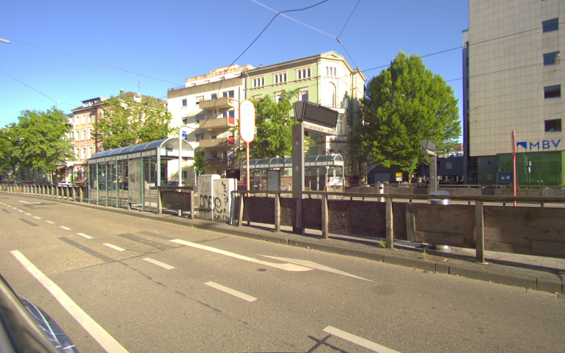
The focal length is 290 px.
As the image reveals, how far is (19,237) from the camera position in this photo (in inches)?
308

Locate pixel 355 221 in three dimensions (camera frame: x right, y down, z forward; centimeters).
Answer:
(159, 92, 603)

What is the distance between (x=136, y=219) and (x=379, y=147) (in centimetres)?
2440

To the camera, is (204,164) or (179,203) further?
(204,164)

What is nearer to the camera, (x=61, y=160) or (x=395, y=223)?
(x=395, y=223)

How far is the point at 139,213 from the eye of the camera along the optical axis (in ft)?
39.5

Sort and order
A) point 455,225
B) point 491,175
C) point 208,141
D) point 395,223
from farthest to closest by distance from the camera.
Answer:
point 208,141
point 491,175
point 395,223
point 455,225

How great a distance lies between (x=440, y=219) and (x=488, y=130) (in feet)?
115

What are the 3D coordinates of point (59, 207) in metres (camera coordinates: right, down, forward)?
(-12.56, 1.77, 16.85)

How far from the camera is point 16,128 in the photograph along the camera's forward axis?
50.5m

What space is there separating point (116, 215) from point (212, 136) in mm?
32215

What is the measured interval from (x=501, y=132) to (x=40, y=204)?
42.1m

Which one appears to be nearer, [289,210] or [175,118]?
[289,210]

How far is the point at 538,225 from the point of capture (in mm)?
4180

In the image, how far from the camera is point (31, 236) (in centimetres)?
788

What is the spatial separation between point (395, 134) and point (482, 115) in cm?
941

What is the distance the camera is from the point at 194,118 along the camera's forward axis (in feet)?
148

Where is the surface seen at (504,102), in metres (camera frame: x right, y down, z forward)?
(24.50, -7.62, 31.72)

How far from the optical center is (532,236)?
420 cm

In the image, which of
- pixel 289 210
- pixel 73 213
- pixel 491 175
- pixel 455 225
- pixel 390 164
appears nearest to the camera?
pixel 455 225

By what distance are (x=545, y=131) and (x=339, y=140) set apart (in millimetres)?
20276

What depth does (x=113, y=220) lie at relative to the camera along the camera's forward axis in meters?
10.7

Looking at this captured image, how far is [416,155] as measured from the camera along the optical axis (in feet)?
104
